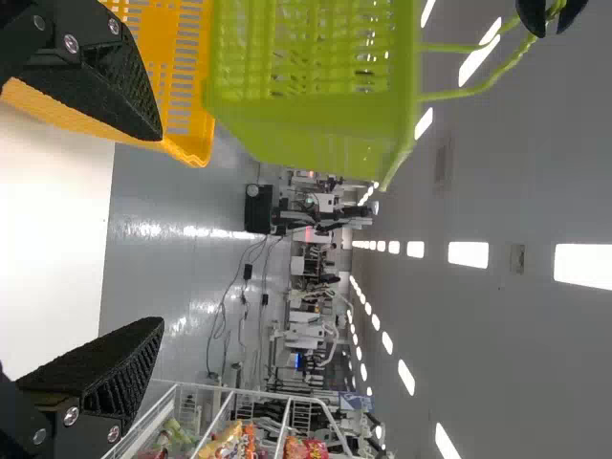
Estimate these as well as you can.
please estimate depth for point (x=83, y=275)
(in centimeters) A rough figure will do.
56
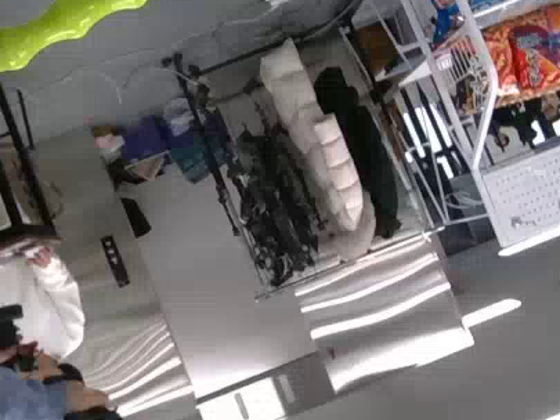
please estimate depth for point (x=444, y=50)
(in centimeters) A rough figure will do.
143
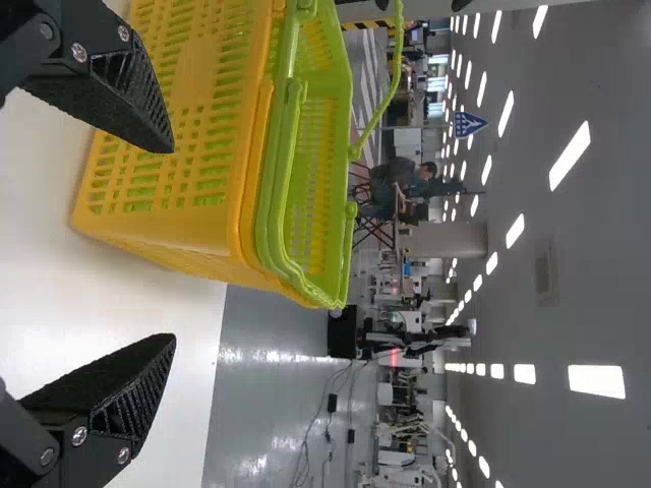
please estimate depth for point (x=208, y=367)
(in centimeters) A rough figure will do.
59
